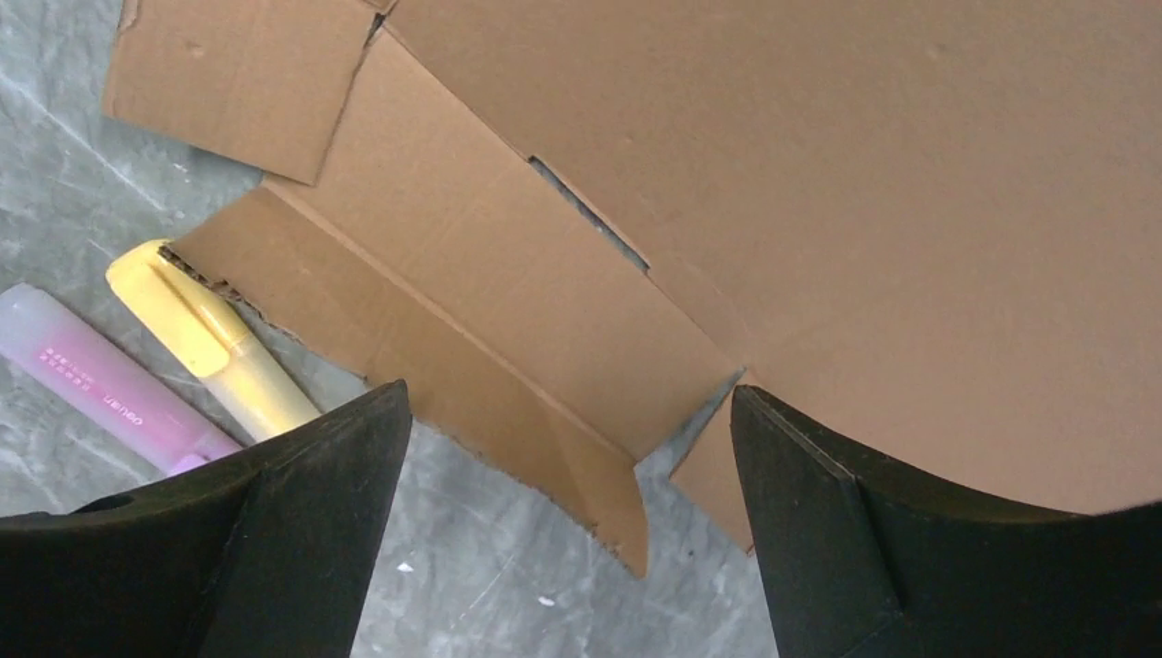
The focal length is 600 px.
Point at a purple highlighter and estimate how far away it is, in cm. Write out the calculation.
Pixel: (50, 343)
Edge pixels: (87, 416), (129, 359)
Size in the image = sqrt((129 - 87)^2 + (416 - 359)^2) = 71 px
Real size: about 2.3 cm
Distance from the camera = focal length * real size / size in the image = 600 * 2.3 / 71 = 19.4 cm
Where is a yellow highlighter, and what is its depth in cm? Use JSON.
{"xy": [187, 315], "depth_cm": 19.1}
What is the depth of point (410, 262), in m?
0.212
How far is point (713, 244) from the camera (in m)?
0.228
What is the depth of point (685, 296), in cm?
23.5
